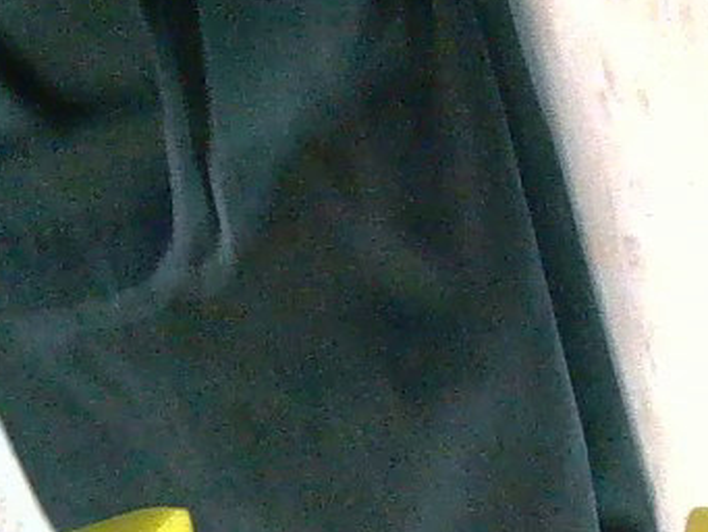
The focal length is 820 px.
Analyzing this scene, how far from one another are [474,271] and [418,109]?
39 mm

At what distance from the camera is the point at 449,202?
183 mm

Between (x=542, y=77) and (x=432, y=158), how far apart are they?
3.1 cm

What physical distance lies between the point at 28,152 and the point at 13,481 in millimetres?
196

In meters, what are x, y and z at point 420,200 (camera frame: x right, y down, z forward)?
(0.015, -0.015, 0.186)

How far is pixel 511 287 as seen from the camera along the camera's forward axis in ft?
0.602

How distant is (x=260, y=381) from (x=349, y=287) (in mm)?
48

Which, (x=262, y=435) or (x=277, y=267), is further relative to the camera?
(x=262, y=435)

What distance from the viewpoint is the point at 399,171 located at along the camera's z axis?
186 millimetres

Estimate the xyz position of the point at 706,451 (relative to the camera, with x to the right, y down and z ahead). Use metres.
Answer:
(0.081, 0.043, 0.181)

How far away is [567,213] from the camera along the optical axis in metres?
0.173

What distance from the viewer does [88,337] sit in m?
0.265

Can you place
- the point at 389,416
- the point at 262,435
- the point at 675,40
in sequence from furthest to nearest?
the point at 262,435, the point at 389,416, the point at 675,40

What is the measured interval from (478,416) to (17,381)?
18.1cm

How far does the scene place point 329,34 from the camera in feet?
0.565

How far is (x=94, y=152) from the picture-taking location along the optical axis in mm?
217

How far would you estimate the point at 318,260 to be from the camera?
20.7 cm

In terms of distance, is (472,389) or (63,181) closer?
(472,389)

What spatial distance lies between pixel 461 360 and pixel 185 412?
0.331 feet

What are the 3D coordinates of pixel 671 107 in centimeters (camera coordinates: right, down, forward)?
(6.2, -3.1, 15.3)

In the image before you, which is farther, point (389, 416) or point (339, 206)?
point (389, 416)

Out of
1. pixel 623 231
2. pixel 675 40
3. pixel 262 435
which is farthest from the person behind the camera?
pixel 262 435

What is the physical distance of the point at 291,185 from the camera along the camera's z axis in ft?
0.649
